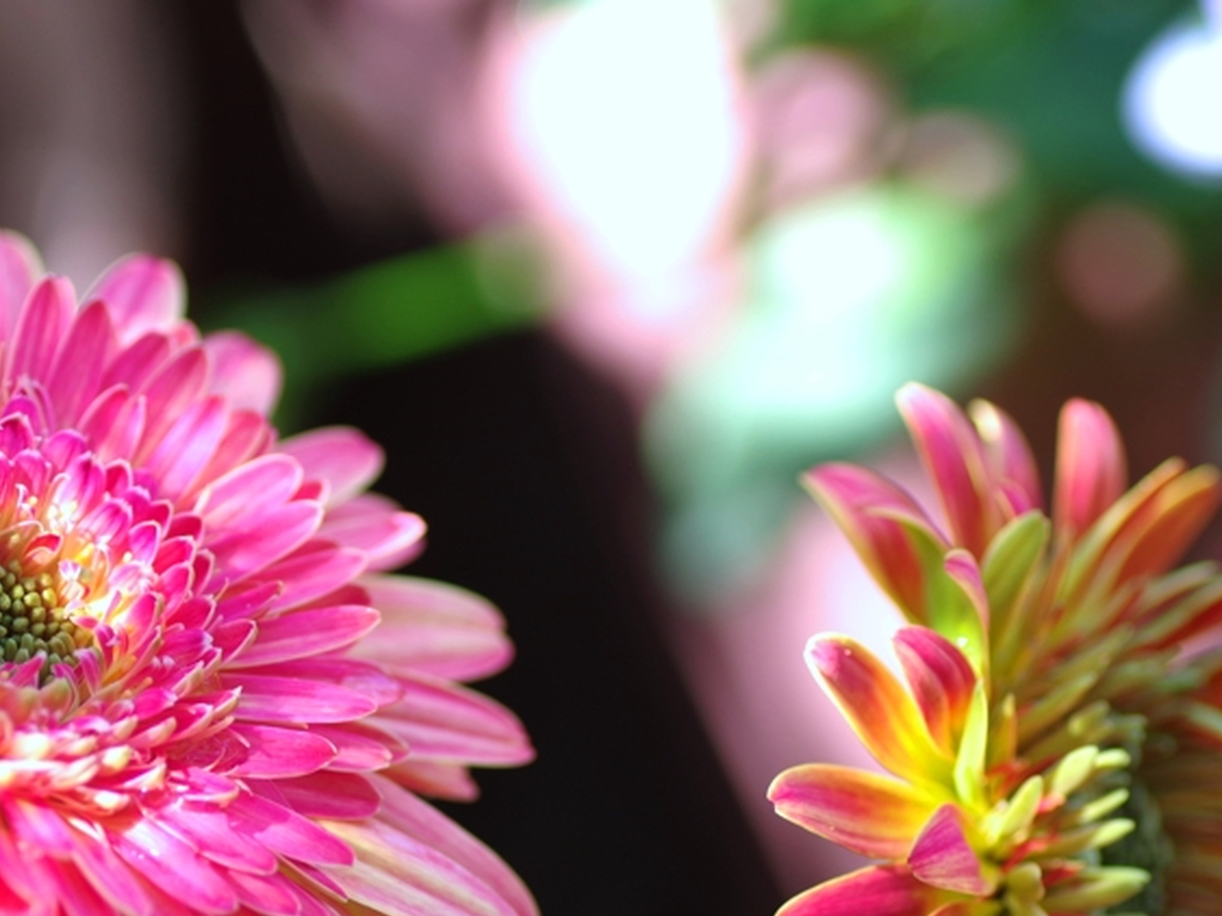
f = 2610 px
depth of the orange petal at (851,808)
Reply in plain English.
Its depth is about 21.0 centimetres.
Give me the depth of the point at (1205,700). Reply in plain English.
The point at (1205,700) sits about 23.5 centimetres away.
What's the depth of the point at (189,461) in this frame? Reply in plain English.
Roughly 22.7 centimetres.
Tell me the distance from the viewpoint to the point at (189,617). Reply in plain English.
Approximately 22.2 centimetres.
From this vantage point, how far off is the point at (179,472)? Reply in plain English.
Maybe 22.8 centimetres.
